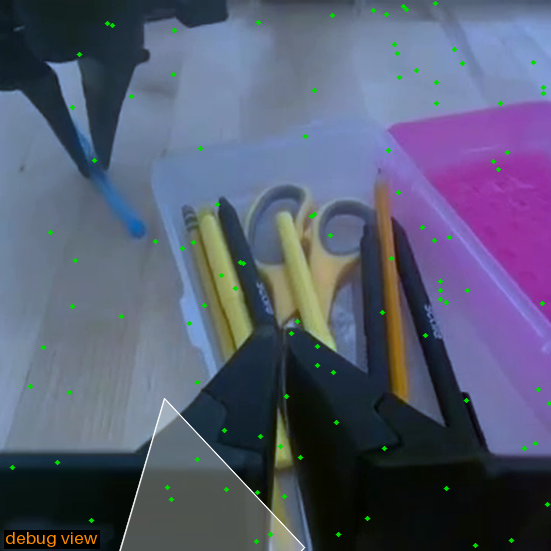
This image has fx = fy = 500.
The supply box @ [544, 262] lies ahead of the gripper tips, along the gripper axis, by 6.1 inches.
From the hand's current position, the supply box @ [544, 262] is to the right.
